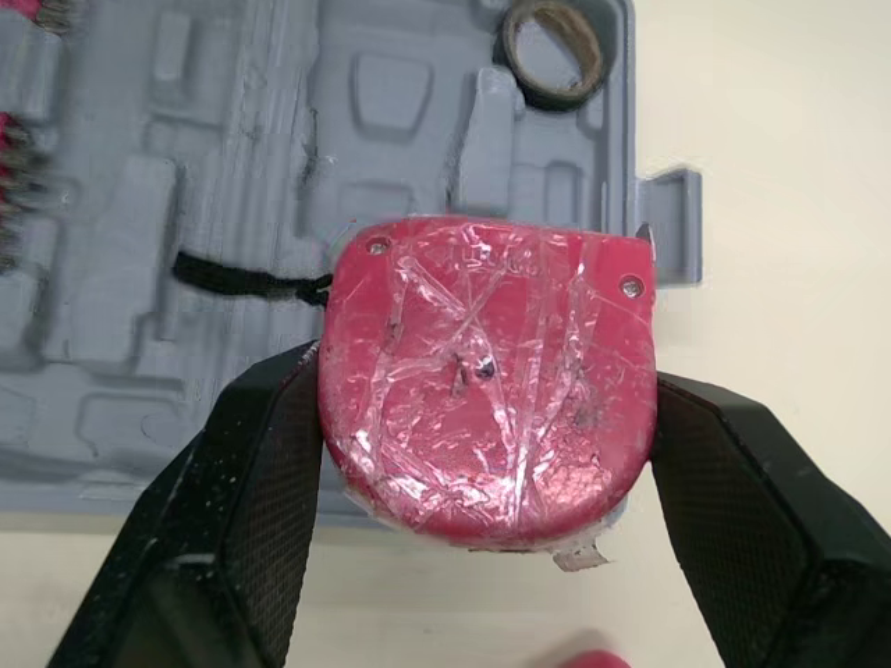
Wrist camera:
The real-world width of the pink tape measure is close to 6 centimeters.
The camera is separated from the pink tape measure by 9 centimeters.
